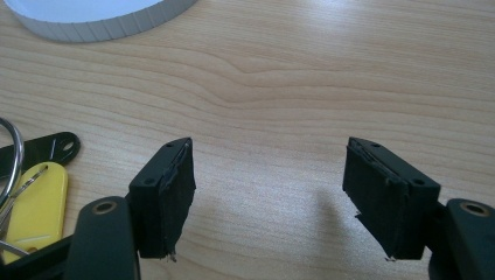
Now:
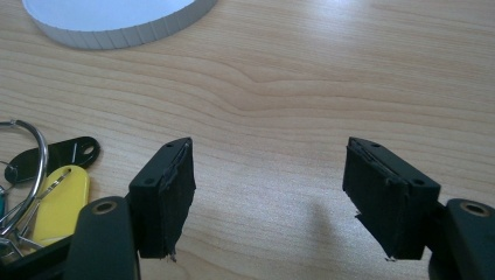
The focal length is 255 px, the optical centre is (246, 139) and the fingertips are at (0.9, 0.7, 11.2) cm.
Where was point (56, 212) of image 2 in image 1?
[32, 212]
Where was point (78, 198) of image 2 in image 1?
[56, 197]
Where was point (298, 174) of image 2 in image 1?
[286, 167]
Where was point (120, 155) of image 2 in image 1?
[102, 151]
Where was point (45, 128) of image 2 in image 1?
[23, 124]
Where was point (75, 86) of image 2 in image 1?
[56, 80]
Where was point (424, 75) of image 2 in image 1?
[419, 63]
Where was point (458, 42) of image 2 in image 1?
[454, 28]
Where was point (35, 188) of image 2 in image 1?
[9, 186]
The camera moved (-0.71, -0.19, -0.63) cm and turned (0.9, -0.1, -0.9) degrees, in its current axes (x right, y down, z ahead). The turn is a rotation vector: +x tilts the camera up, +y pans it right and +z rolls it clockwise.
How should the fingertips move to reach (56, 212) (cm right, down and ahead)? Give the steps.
Match in image 1: (32, 212)
Lens distortion: small
With the camera's turn undone = (32, 212) rotated by (-0.9, 0.1, 0.9) degrees = (31, 213)
Parallax in x = 31 - 56 = -25 px
Pixels from centre = 31 - 246 = -215 px
Depth = (focal length × move right - pixels from centre × move ahead) / parallax = (255 × (-0.71) - (-215) × (-0.63)) / (-25) = (-181.05 - 135.45) / (-25) = -316.5 / (-25) = 12.7 cm
Right of the camera = (x - centre x) × depth / focal length = (56 - 246) × 12.7 / 255 = -9.5 cm
Down from the camera = (y - centre y) × depth / focal length = (212 - 139) × 12.7 / 255 = 3.6 cm
Offset = (right, down, depth) - fingertips = (-9.5, 3.6, 12.7) - (0.9, 0.7, 11.2) = (-10.4, 2.9, 1.5) cm
Between the fingers? no
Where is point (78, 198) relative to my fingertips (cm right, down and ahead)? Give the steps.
Match in image 1: (56, 197)
Lens distortion: small
With the camera's turn undone = (56, 197) rotated by (-0.9, 0.1, 0.9) degrees = (55, 198)
Parallax in x = 55 - 78 = -23 px
Pixels from centre = 55 - 246 = -191 px
Depth = (focal length × move right - pixels from centre × move ahead) / parallax = (255 × (-0.71) - (-191) × (-0.63)) / (-23) = (-181.05 - 120.33) / (-23) = -301.38 / (-23) = 13.1 cm
Right of the camera = (x - centre x) × depth / focal length = (78 - 246) × 13.1 / 255 = -8.6 cm
Down from the camera = (y - centre y) × depth / focal length = (198 - 139) × 13.1 / 255 = 3.0 cm
Offset = (right, down, depth) - fingertips = (-8.6, 3.0, 13.1) - (0.9, 0.7, 11.2) = (-9.5, 2.3, 1.9) cm
Between the fingers? no
